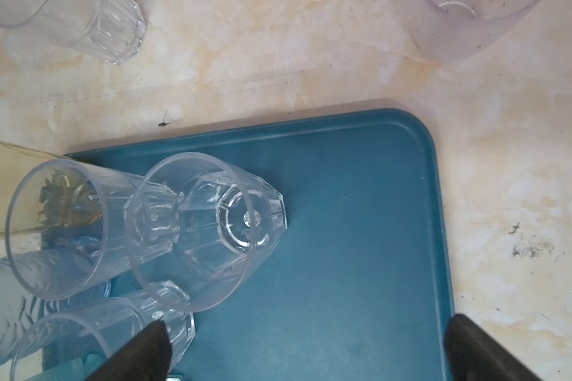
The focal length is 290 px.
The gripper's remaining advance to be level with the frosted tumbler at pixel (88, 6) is 20.6 centimeters.
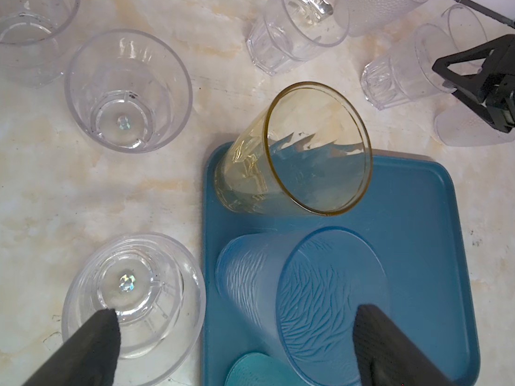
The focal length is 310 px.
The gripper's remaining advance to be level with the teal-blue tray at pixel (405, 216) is 26.6 centimeters.
